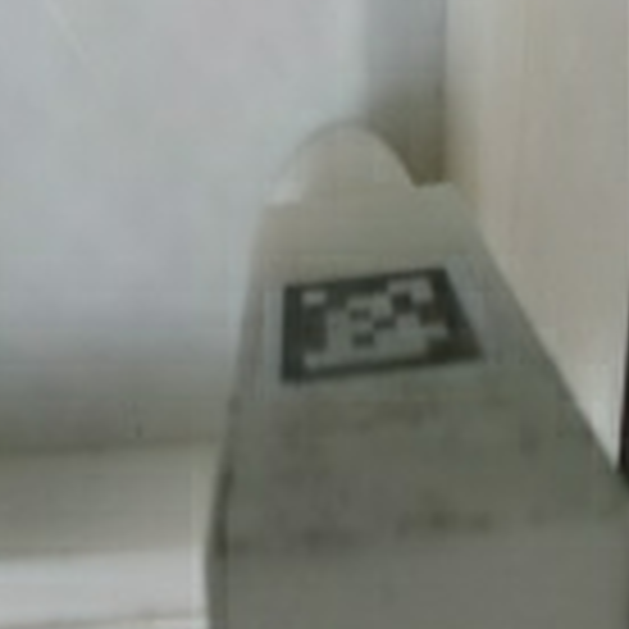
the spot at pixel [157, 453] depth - 142 millimetres
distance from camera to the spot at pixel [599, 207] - 115 millimetres
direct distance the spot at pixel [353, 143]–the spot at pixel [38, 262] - 60 millimetres
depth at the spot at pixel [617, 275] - 117 millimetres
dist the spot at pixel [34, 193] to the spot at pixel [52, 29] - 17 millimetres
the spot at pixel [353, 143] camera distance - 132 millimetres
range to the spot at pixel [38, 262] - 137 millimetres
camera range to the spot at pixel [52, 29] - 130 millimetres
